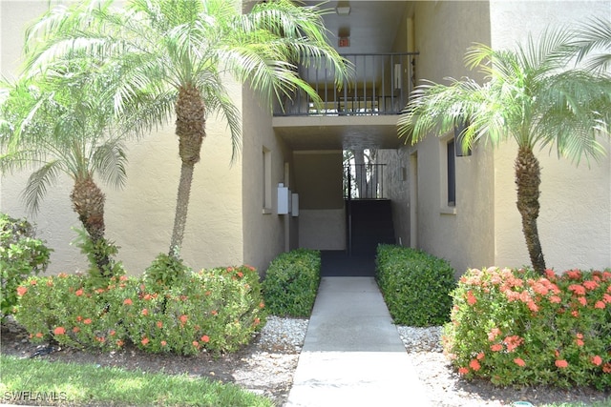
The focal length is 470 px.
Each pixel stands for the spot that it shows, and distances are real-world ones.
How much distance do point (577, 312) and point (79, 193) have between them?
546 cm

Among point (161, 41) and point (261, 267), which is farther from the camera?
point (261, 267)

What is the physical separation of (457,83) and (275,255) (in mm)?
5564

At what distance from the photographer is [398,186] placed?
1423 cm

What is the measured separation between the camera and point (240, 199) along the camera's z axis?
6812 mm

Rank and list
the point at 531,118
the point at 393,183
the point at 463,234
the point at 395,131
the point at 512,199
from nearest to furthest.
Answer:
the point at 531,118 < the point at 512,199 < the point at 463,234 < the point at 395,131 < the point at 393,183

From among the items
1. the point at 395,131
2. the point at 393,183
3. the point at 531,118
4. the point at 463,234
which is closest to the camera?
the point at 531,118

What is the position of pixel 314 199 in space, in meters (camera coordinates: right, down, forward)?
(0.31, -0.13, 15.98)

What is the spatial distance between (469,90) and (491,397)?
317cm

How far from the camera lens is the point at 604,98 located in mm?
4570

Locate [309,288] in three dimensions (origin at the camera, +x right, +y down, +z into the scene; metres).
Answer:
(0.07, 1.31, 7.21)

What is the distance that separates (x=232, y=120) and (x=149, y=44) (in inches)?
54.9

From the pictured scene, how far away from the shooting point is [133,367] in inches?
194

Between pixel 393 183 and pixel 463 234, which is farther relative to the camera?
pixel 393 183

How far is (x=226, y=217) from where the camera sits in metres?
6.84

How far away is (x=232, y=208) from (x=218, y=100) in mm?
1601

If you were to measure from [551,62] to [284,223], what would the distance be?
7530mm

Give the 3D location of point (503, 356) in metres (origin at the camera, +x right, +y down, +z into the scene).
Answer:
(1.82, 1.41, 4.29)

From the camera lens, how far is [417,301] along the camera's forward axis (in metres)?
6.57

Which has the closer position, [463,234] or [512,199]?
[512,199]

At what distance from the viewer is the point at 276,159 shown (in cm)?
1004

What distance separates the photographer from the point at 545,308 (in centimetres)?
431

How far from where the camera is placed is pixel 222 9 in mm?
5117
